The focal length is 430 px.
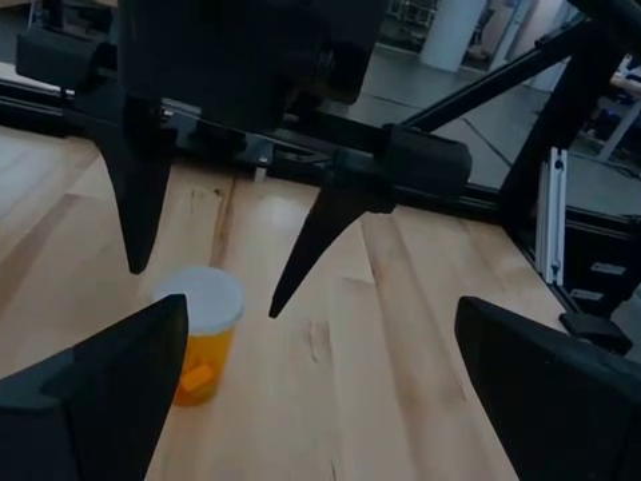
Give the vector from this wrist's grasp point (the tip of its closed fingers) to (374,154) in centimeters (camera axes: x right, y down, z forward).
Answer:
(1.9, -5.5, 6.7)

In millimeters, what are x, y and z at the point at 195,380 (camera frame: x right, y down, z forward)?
(-66, 74, 224)

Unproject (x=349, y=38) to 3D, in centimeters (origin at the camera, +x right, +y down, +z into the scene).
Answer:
(0.7, -5.1, 11.0)

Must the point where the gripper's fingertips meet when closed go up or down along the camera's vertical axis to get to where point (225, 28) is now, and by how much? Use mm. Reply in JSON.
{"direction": "up", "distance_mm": 73}

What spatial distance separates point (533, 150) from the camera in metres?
0.502

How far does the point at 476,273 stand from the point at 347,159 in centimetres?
31.0

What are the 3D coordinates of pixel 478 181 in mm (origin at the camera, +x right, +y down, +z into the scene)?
(202, -76, 568)

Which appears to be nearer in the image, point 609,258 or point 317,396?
point 317,396

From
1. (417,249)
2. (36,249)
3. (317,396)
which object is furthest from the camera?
(417,249)

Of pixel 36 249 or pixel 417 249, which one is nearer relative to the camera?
pixel 36 249

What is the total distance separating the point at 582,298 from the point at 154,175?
60.2cm

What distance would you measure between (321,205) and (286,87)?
6.8cm

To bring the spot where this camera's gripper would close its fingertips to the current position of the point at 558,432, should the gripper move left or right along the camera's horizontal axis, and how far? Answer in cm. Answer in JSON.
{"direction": "right", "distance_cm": 3.8}

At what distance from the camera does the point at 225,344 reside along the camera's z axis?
21.7 cm

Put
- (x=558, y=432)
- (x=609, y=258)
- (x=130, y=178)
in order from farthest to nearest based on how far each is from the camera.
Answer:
(x=609, y=258)
(x=130, y=178)
(x=558, y=432)

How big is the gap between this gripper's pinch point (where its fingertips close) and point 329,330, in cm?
21.0

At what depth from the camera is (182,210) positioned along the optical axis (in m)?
0.390

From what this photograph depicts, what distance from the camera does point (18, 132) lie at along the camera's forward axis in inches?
16.88

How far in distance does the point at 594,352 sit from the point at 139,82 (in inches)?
4.80

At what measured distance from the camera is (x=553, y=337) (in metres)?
0.084

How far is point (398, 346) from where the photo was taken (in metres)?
0.320

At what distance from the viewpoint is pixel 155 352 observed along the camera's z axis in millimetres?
83

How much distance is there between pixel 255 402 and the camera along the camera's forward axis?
24.7 centimetres

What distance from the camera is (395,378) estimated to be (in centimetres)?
29.4

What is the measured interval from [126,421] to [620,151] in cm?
511.0

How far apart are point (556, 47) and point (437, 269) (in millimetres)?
243
